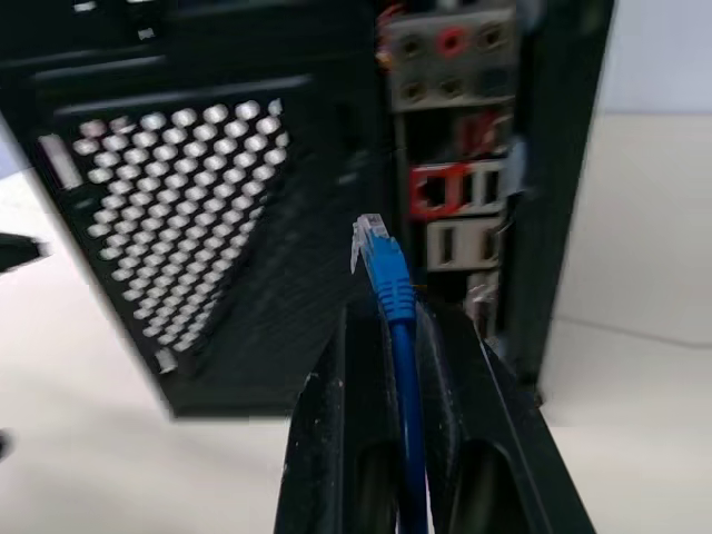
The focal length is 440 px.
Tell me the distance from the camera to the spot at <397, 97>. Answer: Around 13.1 centimetres.
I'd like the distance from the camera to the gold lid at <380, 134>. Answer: Not in view.
